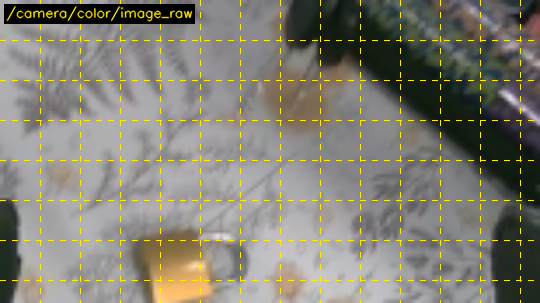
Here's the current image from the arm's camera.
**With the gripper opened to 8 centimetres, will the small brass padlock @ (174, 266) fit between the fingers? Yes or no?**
yes

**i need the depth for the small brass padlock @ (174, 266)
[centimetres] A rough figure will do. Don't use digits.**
forty-one centimetres

